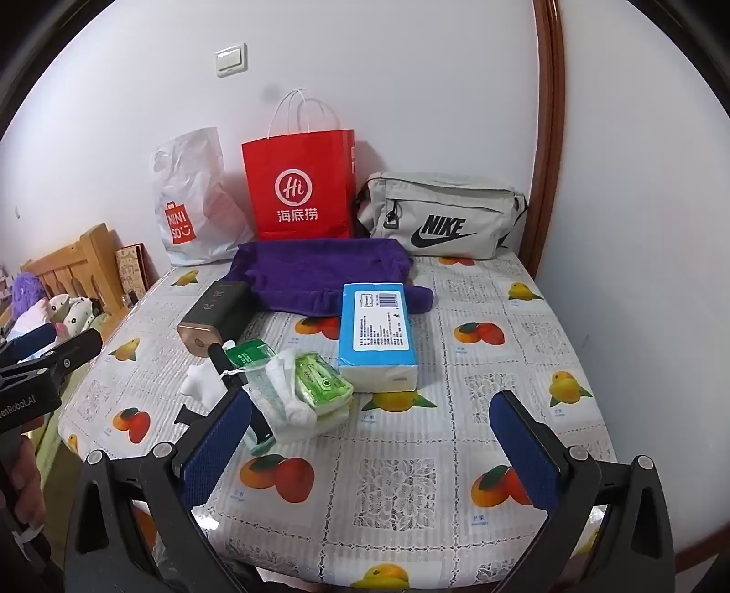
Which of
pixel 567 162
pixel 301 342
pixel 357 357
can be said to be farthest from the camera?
pixel 567 162

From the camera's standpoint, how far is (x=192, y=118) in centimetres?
51.8

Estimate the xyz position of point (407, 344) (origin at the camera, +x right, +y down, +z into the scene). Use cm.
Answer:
(4.2, 4.0, 32.4)

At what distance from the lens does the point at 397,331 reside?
339mm

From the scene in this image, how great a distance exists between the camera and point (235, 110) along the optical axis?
0.522 metres

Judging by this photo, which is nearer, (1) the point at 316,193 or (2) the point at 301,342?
(2) the point at 301,342

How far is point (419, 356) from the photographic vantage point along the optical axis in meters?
0.385

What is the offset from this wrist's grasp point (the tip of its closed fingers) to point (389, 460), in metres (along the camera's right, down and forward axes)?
(0.018, 0.119, 0.134)

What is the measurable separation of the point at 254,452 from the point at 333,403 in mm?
115

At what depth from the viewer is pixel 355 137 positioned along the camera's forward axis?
58.7cm

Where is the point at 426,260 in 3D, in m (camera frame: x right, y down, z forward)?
(0.120, -0.108, 0.599)

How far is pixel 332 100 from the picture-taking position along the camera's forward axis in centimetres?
52.6

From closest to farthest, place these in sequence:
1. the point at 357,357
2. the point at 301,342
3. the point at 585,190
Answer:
the point at 357,357
the point at 301,342
the point at 585,190

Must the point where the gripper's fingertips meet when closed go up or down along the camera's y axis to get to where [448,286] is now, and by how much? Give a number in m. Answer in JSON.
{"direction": "up", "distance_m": 0.083}

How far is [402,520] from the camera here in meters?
0.210

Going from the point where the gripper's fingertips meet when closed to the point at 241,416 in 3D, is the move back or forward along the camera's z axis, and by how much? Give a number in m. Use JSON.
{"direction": "back", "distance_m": 0.036}

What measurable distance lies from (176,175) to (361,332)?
0.526 metres

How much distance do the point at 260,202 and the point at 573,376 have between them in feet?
2.288

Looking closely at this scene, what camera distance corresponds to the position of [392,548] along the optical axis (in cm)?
18.8

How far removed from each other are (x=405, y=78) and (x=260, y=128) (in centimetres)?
37.6

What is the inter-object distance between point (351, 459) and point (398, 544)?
10.6cm

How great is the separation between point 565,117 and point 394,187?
497mm

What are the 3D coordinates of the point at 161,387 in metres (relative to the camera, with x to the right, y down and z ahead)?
(-0.313, 0.114, 0.322)

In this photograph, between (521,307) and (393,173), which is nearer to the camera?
(521,307)

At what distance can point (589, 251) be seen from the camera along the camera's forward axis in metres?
0.471

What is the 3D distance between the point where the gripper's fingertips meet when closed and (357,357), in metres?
0.181

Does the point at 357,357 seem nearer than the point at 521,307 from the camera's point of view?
Yes
